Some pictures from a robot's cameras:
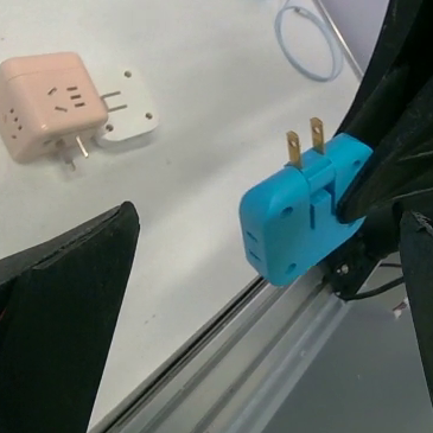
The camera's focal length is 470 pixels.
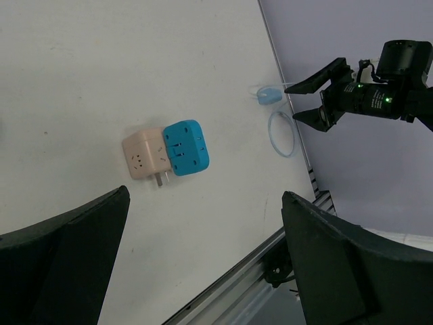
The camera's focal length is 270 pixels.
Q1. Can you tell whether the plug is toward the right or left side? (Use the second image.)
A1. Left

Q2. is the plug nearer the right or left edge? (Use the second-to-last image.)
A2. Right

